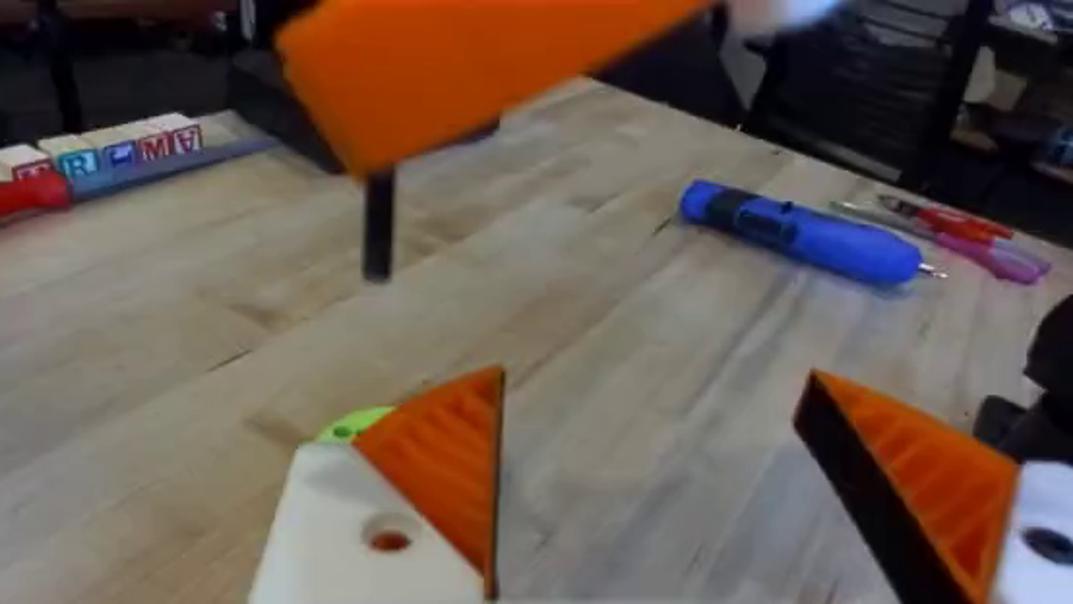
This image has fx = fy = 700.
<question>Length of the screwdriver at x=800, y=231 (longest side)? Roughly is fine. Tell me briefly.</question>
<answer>21 centimeters or so.</answer>
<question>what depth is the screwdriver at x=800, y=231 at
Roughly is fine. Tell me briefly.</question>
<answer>That's 61 centimeters.</answer>
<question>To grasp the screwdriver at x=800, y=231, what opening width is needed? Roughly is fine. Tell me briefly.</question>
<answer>4 centimeters or so.</answer>
